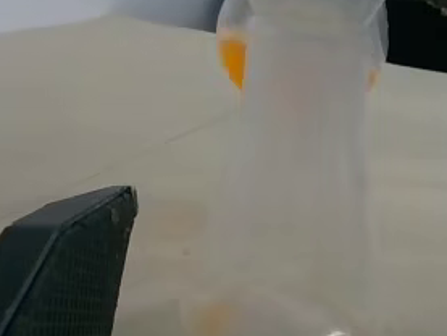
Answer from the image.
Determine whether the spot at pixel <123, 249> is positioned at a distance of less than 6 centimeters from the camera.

Nope.

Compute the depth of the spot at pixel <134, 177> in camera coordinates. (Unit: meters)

0.436

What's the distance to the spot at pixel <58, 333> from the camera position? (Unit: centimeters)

7.4

